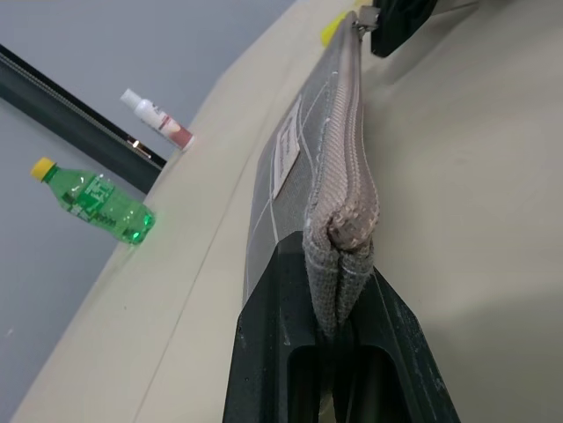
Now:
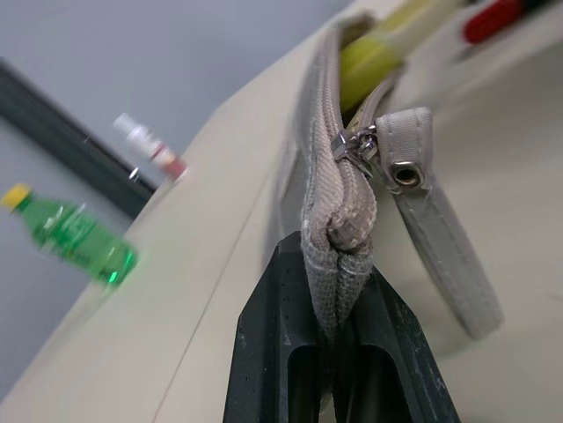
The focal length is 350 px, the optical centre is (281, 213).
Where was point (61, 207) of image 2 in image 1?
[81, 177]
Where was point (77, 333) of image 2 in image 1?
[108, 287]
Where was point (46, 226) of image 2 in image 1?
[71, 194]
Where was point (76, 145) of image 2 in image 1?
[87, 125]
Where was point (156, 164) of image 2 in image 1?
[164, 133]
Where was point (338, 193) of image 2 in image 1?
moved
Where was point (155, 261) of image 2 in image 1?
[170, 218]
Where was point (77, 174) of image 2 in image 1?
[91, 152]
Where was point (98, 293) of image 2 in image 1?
[124, 251]
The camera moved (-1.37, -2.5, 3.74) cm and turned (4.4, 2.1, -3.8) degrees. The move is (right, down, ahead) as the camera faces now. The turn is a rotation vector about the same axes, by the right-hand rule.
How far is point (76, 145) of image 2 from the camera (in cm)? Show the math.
Same point in image 1: (87, 125)
Lens distortion: small
Without the rotation = (87, 125) rotated by (-4.4, -2.1, 3.8) degrees = (79, 139)
Parallax in y = 139 − 145 = -6 px, too small to triangulate
Depth by eye ≈ 81.8 cm
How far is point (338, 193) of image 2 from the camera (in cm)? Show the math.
Same point in image 1: it moved, so can't triangulate
Depth by eye ≈ 6.6 cm
